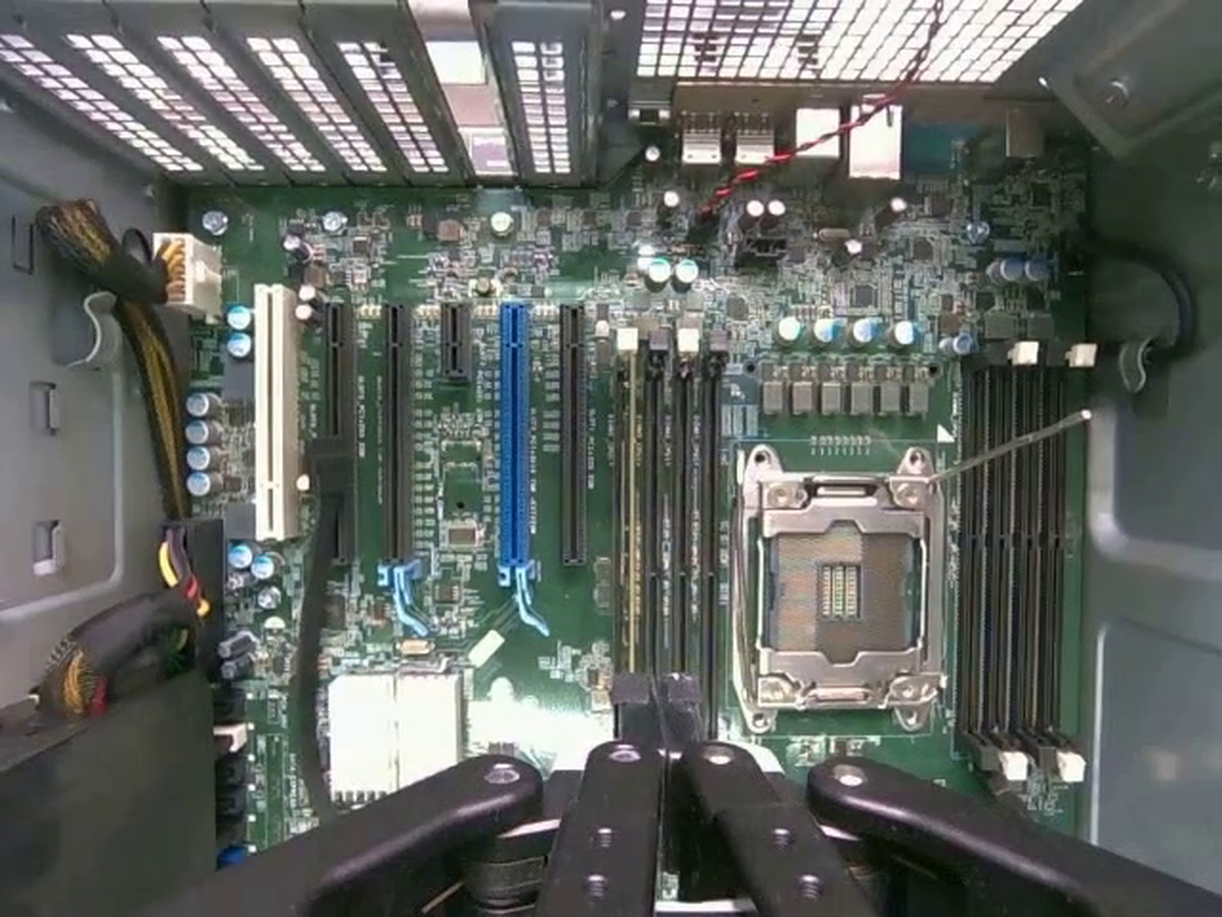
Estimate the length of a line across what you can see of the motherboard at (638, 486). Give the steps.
Actual size ≈ 32.1 cm
Endpoints: (196, 497), (1082, 476)
Size in the image = √((1082 - 196)² + (497 - 476)²) = 886 px
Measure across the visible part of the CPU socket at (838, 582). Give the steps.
Actual size ≈ 8.4 cm
Endpoints: (838, 474), (838, 709)
Size in the image = 709 - 474 = 235 px
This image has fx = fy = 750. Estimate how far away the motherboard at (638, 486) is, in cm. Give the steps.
Depth = focal length · actual size / size in the image = 750 · 32.1 / 886 = 27.2 cm
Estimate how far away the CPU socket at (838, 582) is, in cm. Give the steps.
Depth = focal length · actual size / size in the image = 750 · 8.4 / 235 = 26.8 cm
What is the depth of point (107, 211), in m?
0.23
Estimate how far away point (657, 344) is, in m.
0.25
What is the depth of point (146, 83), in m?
0.19
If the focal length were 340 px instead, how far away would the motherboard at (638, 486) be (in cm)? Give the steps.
Depth = focal length · actual size / size in the image = 340 · 32.1 / 886 = 12.3 cm
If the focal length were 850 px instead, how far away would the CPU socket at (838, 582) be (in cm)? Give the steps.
Depth = focal length · actual size / size in the image = 850 · 8.4 / 235 = 30.4 cm
